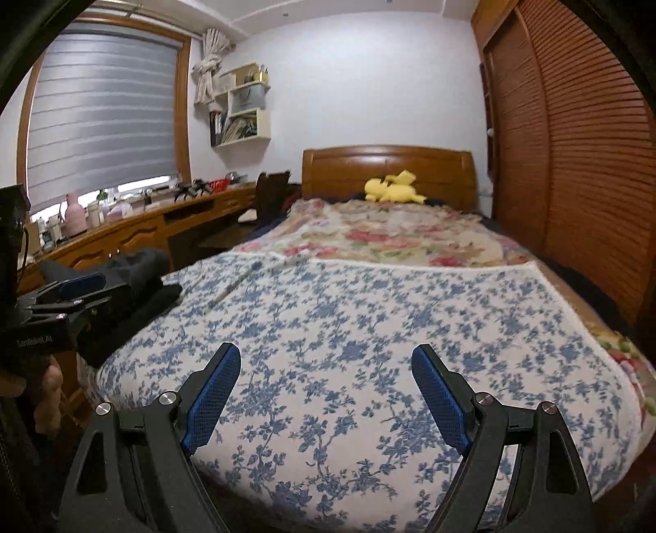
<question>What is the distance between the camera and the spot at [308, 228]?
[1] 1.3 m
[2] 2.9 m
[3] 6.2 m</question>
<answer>[1] 1.3 m</answer>
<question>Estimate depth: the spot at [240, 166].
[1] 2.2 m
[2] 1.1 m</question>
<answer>[1] 2.2 m</answer>
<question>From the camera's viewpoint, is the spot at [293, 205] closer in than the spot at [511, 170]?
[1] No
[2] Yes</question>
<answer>[1] No</answer>
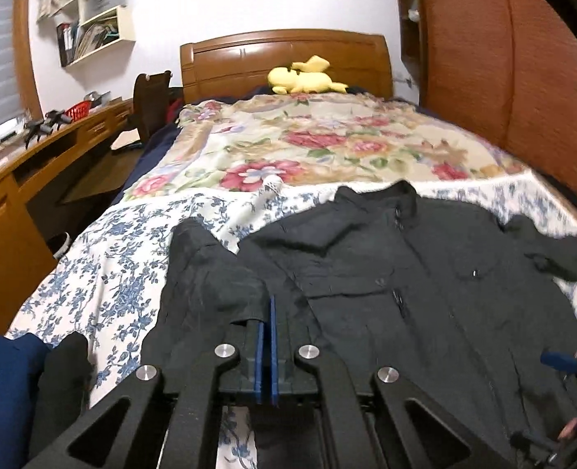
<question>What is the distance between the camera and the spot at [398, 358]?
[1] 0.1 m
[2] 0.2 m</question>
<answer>[2] 0.2 m</answer>
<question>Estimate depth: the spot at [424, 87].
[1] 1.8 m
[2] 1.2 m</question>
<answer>[2] 1.2 m</answer>
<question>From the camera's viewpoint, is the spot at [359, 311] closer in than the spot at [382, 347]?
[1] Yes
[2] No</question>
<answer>[2] No</answer>
